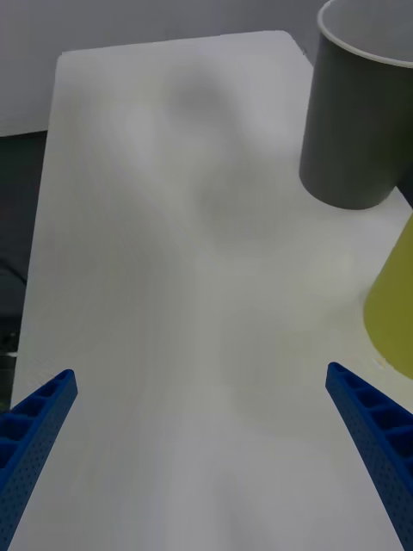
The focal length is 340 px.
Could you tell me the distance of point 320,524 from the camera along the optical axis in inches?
12.73

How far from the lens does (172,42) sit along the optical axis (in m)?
0.871

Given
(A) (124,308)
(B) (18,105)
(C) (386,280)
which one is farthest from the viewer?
(B) (18,105)

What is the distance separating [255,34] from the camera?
0.887 metres

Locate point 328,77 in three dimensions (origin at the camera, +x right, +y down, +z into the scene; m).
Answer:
(0.153, -0.246, 0.409)

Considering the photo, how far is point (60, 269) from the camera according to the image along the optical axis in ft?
1.597

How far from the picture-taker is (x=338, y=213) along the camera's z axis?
53.8 centimetres

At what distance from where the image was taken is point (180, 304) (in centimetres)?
45.5

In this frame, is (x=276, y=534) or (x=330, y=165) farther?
(x=330, y=165)

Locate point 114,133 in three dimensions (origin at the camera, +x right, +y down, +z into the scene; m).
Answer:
(-0.174, -0.287, 0.666)

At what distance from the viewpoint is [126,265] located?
490 millimetres

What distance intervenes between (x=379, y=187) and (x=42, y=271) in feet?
1.654

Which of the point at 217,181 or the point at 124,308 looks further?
the point at 217,181

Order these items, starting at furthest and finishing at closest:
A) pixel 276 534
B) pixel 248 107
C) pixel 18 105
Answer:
pixel 18 105
pixel 248 107
pixel 276 534

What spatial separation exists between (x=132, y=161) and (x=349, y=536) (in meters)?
0.610

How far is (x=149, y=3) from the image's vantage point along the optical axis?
1.471 m

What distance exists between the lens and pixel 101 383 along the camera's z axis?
1.297 ft

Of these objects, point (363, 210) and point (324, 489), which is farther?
point (363, 210)

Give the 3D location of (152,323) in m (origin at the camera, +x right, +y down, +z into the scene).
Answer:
(-0.065, 0.058, 0.440)

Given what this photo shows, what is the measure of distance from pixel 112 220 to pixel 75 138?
24.4cm

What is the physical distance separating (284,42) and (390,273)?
0.778 metres

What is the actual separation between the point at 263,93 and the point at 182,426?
689 millimetres

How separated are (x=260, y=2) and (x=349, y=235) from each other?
1.618 m
